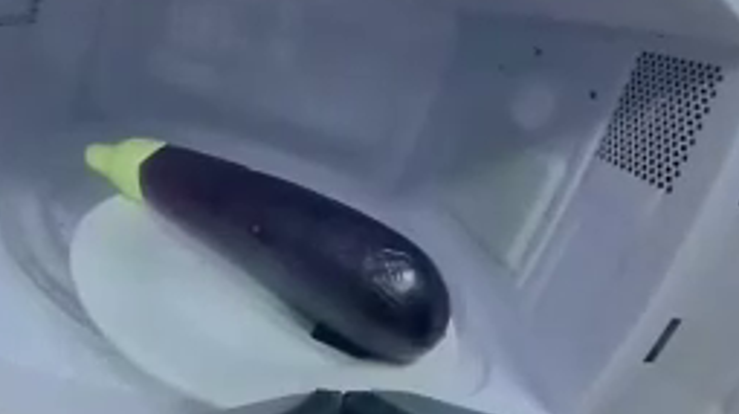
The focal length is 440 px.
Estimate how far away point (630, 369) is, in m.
0.167
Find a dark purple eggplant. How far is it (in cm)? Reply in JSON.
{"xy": [297, 259], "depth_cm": 14.2}
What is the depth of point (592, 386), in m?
0.167
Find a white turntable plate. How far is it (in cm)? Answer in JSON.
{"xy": [152, 311], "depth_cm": 13.9}
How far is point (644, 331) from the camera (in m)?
0.160
